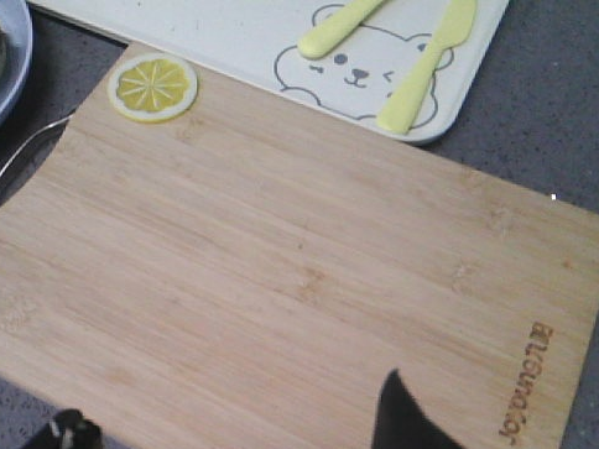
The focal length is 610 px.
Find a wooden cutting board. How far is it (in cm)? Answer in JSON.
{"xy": [212, 278], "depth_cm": 33.9}
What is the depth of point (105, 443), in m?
0.317
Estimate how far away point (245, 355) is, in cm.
31.9
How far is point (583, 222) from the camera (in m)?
0.352
